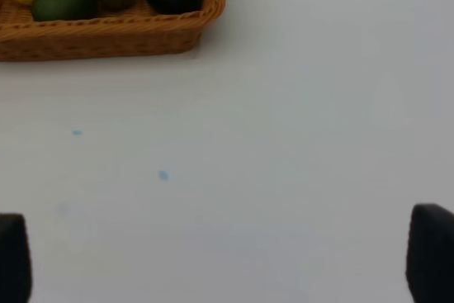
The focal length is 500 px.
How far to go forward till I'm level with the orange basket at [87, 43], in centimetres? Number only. 42
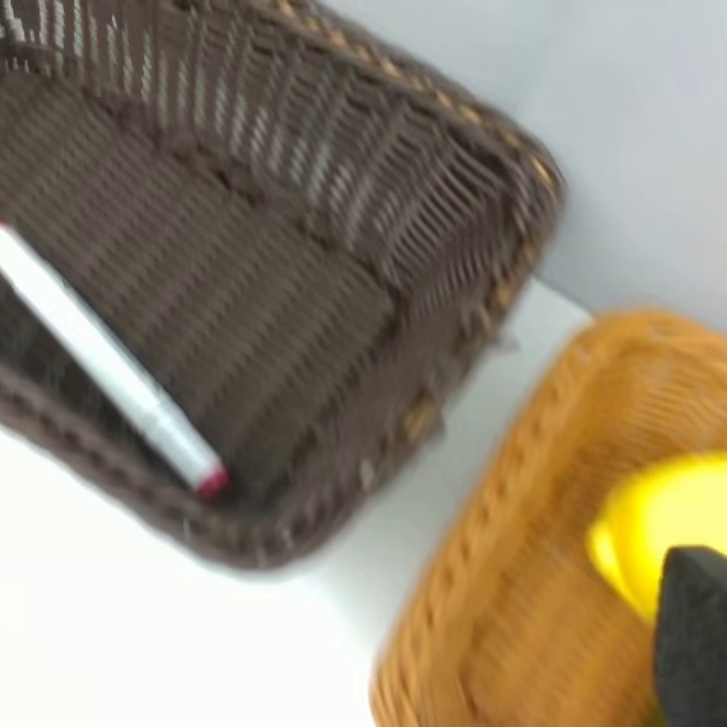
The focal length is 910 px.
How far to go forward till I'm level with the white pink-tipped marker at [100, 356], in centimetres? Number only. 27
